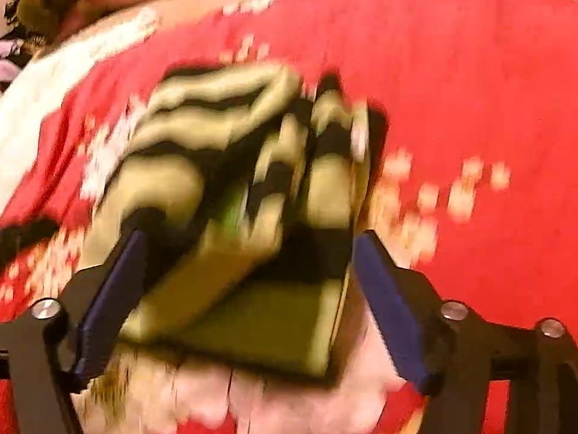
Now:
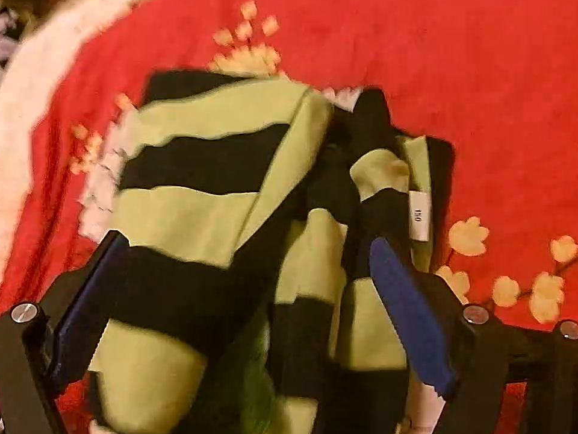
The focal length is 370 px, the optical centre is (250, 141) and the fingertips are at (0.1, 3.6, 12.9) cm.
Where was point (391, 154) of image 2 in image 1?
[340, 108]
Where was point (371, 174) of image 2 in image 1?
[325, 115]
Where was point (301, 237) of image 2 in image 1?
[273, 139]
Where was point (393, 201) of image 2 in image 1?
[339, 134]
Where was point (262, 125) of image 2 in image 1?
[251, 89]
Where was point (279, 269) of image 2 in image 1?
[256, 160]
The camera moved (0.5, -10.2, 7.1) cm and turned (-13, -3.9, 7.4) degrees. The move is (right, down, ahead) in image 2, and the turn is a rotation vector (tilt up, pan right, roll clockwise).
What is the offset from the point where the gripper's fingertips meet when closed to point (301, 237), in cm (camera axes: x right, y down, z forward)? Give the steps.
In image 1: (273, 139)
Lens distortion: small
Without the rotation = (273, 139) rotated by (13, 3.9, -7.4) degrees = (293, 49)
Parallax in y = 49 − 237 = -188 px
Pixels from centre = 49 − 141 = -92 px
Depth = (focal length × move down − pixels from centre × move ahead) ÷ parallax = (370 × (-10.2) − (-92) × 7.1) ÷ (-188) = (-3774 − (-653.2)) ÷ (-188) = -3120.8 ÷ (-188) = 16.6 cm
Right of the camera = (x − centre x) × depth ÷ focal length = (301 − 250) × 16.6 ÷ 370 = 2.3 cm
Down from the camera = (y − centre y) × depth ÷ focal length = (237 − 141) × 16.6 ÷ 370 = 4.3 cm
From the fingertips = (right, down, depth) − fingertips = (2.3, 4.3, 16.6) − (0.1, 3.6, 12.9) = (2.2, 0.7, 3.7) cm
Is that point where the fingertips would close? no
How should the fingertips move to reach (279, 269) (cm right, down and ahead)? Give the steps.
In image 1: (256, 160)
Lens distortion: small
Without the rotation = (256, 160) rotated by (13, 3.9, -7.4) degrees = (279, 73)
Parallax in y = 73 − 269 = -196 px
Pixels from centre = 73 − 141 = -68 px
Depth = (focal length × move down − pixels from centre × move ahead) ÷ parallax = (370 × (-10.2) − (-68) × 7.1) ÷ (-196) = (-3774 − (-482.8)) ÷ (-196) = -3291.2 ÷ (-196) = 16.8 cm
Right of the camera ≈ 1.4 cm
Down from the camera ≈ 6.0 cm
From the fingertips = (right, down, depth) − fingertips = (1.4, 6.0, 16.8) − (0.1, 3.6, 12.9) = (1.3, 2.4, 3.9) cm
Is that point where the fingertips would close? no
